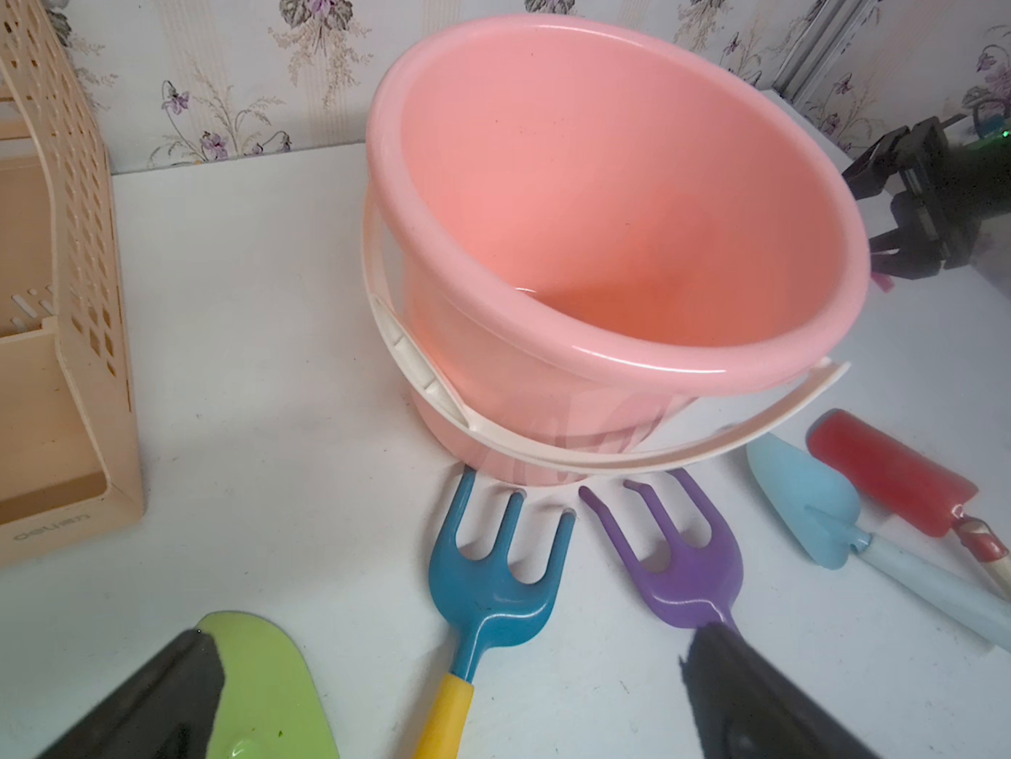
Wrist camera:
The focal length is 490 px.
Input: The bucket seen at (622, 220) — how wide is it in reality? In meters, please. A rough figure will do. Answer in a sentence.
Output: The span of the bucket seen at (622, 220) from edge to edge is 0.22 meters.
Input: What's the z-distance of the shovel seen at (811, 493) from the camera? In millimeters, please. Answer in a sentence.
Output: In this image, the depth of the shovel seen at (811, 493) is roughly 343 millimeters.
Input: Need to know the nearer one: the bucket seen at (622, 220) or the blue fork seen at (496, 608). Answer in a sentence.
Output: Between the bucket seen at (622, 220) and the blue fork seen at (496, 608), the one that comes first in depth is the blue fork.
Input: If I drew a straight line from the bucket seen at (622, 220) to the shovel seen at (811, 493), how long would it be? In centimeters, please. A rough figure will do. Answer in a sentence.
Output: Measured in 3D, the distance from the bucket seen at (622, 220) to the shovel seen at (811, 493) is 22 centimeters.
